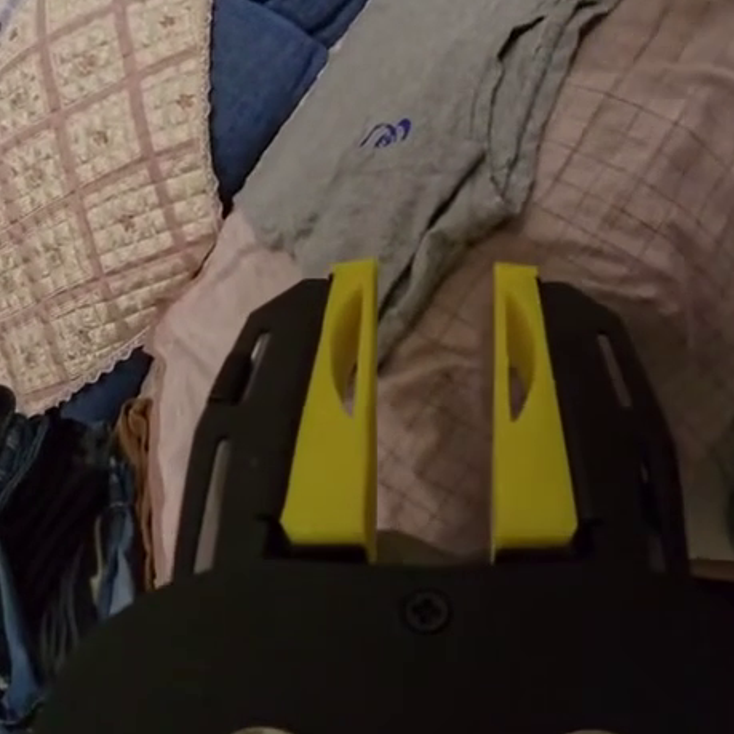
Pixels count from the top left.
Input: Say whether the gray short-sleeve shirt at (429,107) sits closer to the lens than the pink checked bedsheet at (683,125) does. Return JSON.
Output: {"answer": false}
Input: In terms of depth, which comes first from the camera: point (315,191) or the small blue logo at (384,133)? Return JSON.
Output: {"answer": "small blue logo at (384,133)"}
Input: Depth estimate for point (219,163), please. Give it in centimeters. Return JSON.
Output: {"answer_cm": 88.6}
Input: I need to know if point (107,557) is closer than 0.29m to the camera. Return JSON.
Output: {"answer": false}
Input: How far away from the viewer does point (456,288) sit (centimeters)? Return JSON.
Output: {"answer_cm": 29.4}
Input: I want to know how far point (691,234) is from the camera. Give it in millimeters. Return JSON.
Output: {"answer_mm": 232}
